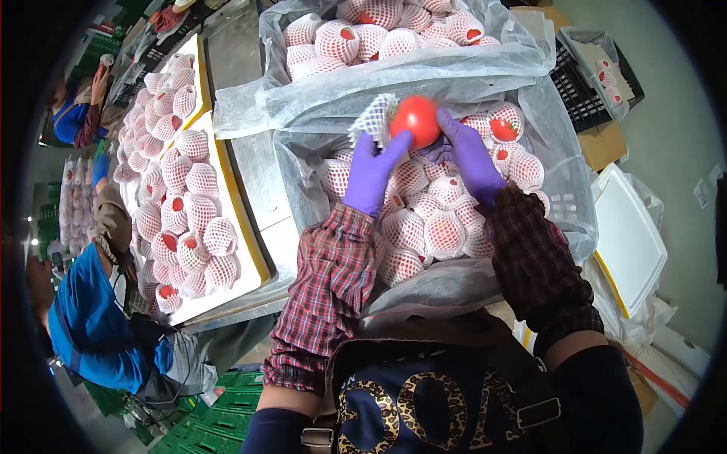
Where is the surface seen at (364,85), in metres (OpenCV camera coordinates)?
(-0.018, -0.191, 0.260)

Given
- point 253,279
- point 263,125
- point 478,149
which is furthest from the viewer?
point 253,279

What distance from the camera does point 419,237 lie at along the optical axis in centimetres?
44.1

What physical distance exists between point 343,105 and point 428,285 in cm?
29.1

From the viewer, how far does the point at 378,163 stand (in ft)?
0.829

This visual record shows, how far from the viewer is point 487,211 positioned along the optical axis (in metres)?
0.271

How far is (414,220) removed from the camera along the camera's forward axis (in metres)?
0.431

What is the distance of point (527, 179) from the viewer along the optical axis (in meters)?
0.371

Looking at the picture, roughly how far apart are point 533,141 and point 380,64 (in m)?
0.332

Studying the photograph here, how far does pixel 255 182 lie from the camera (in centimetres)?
46.4

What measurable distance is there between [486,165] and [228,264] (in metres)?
0.503

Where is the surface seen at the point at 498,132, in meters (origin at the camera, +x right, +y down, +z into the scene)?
(0.249, -0.207, 0.404)

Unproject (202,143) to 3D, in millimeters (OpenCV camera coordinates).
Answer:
(-414, -207, 400)

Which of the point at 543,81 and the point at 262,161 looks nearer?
the point at 543,81

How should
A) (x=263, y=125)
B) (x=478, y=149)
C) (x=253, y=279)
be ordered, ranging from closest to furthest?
1. (x=478, y=149)
2. (x=263, y=125)
3. (x=253, y=279)

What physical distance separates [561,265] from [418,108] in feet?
0.857

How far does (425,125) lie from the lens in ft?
0.831

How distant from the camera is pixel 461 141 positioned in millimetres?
245

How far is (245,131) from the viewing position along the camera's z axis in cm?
31.1

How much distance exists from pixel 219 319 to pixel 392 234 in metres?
0.501

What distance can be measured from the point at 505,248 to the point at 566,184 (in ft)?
0.725

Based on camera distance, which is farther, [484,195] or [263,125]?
[263,125]
